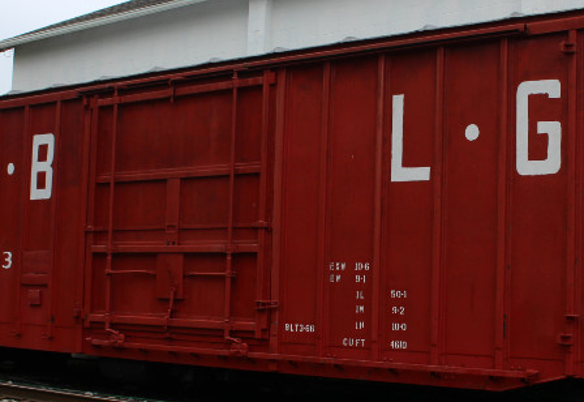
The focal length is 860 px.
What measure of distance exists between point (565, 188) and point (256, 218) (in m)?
3.24

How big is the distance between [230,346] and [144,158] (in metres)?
2.49

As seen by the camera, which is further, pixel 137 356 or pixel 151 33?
pixel 151 33

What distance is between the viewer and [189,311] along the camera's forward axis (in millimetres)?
9267

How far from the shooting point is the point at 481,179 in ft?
24.4

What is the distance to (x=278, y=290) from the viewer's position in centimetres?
854

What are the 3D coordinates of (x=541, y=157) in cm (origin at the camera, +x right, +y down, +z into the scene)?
(213, -37, 716)

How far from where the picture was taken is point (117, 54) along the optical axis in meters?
22.8

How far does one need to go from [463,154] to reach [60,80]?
61.5 ft

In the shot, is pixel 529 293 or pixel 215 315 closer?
pixel 529 293

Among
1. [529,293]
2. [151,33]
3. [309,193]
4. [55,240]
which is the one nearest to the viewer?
[529,293]

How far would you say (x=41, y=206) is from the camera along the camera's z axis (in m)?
10.9

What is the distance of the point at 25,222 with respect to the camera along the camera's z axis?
433 inches

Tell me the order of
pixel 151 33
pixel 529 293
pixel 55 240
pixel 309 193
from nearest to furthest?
1. pixel 529 293
2. pixel 309 193
3. pixel 55 240
4. pixel 151 33

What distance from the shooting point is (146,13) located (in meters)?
21.4

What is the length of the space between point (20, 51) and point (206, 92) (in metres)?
17.6

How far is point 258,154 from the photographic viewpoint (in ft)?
29.3

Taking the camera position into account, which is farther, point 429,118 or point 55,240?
point 55,240

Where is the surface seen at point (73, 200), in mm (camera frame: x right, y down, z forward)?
(-2589, 0, 10504)

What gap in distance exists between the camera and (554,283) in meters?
6.93

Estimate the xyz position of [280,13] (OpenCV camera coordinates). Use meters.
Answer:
(-0.22, -4.12, 19.16)

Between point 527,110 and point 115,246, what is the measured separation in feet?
16.5

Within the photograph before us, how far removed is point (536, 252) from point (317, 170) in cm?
239
